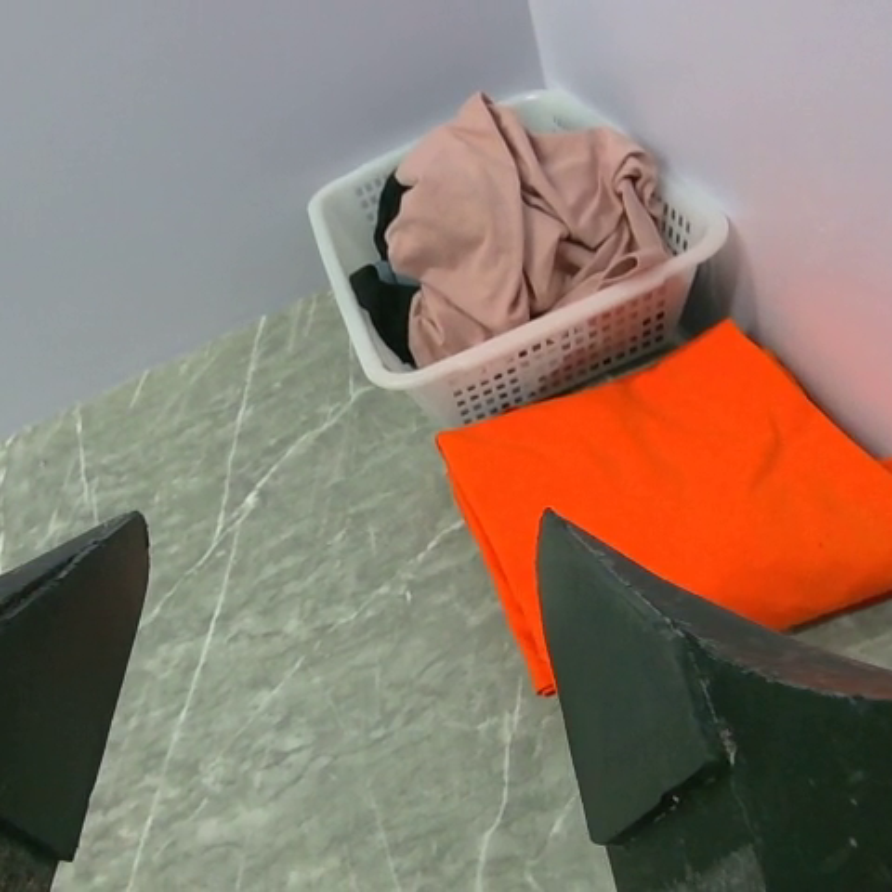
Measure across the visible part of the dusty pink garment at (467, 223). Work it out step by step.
Actual size: about 24.3 cm
Edges: (353, 272), (646, 148)
Apparent size = sqrt((646 - 353)^2 + (272 - 148)^2) = 318 px
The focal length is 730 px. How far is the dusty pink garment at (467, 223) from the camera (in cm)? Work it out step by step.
Depth = focal length * actual size / apparent size = 730 * 24.3 / 318 = 55.8 cm
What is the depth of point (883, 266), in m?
0.361
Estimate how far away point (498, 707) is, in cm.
43.0
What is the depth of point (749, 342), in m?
0.481
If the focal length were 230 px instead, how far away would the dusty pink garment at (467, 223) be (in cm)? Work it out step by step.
Depth = focal length * actual size / apparent size = 230 * 24.3 / 318 = 17.6 cm
